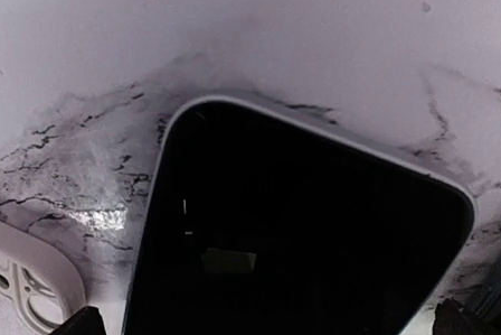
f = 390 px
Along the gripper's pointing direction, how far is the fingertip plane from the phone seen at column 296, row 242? 0.6 centimetres
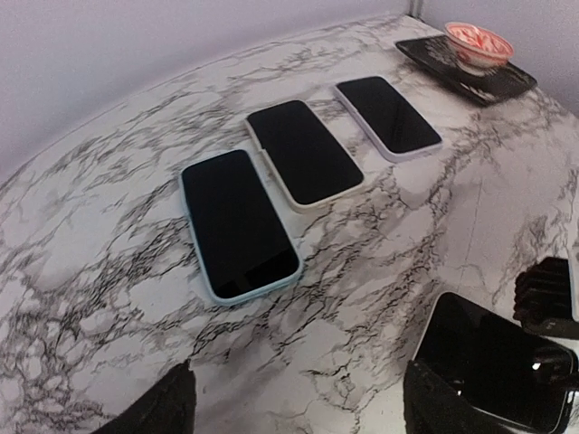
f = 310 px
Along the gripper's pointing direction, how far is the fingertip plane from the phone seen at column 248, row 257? 13.8 centimetres
